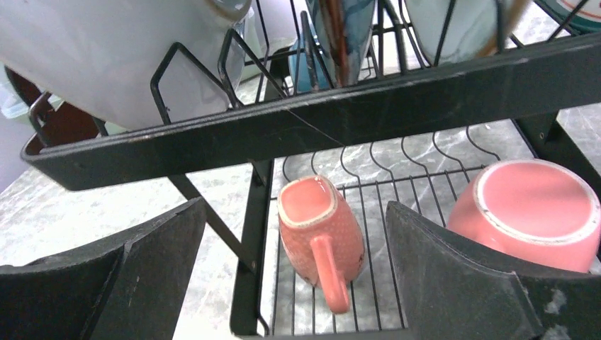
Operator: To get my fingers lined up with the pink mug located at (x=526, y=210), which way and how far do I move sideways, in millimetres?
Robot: Approximately 125 mm right.
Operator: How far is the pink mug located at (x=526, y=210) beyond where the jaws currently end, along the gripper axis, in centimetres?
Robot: Roughly 0.7 cm ahead of the tips.
